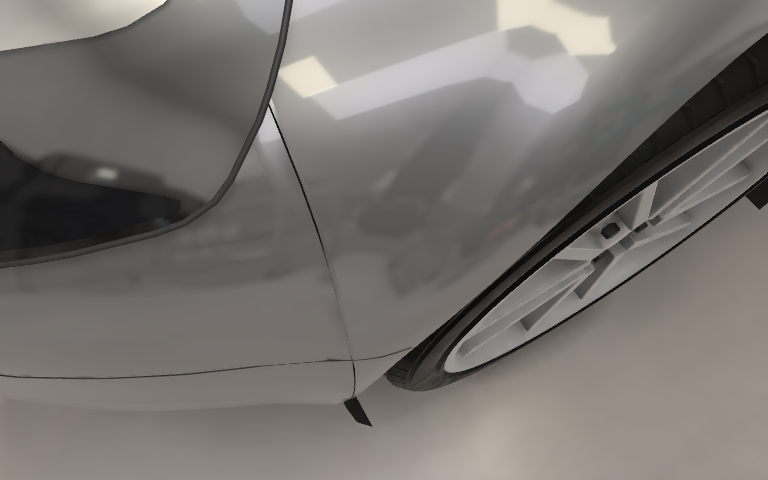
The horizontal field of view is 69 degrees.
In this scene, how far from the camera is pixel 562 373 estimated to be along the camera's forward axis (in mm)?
957

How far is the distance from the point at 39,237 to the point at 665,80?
0.36 meters

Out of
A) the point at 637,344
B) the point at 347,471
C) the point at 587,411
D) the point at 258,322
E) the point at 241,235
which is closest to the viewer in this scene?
the point at 241,235

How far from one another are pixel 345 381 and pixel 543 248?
19.3cm

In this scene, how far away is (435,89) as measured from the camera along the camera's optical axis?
29.9cm

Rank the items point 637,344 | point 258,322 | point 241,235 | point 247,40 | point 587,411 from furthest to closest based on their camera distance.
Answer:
point 637,344 → point 587,411 → point 258,322 → point 241,235 → point 247,40

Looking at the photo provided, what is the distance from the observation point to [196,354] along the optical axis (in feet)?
1.28

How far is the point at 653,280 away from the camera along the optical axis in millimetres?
1050

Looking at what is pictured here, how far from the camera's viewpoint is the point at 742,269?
3.515 ft

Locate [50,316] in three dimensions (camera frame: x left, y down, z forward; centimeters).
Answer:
(20.0, 4.6, 33.5)

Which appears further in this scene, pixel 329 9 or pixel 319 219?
pixel 319 219

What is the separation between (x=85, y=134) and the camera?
0.28m

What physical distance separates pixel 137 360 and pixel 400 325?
183 mm

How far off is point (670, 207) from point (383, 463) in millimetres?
557

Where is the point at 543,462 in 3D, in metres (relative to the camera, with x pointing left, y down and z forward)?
(-0.253, 0.353, 0.889)

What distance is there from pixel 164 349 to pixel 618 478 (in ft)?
2.58

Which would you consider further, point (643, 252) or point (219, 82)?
point (643, 252)

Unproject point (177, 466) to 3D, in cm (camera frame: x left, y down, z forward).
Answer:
(31.6, 34.6, 85.6)

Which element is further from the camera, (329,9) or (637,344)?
(637,344)

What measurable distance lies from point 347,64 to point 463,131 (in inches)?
2.88

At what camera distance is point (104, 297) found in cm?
32.7

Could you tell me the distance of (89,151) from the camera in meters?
0.28

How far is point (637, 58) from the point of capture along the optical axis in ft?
1.03
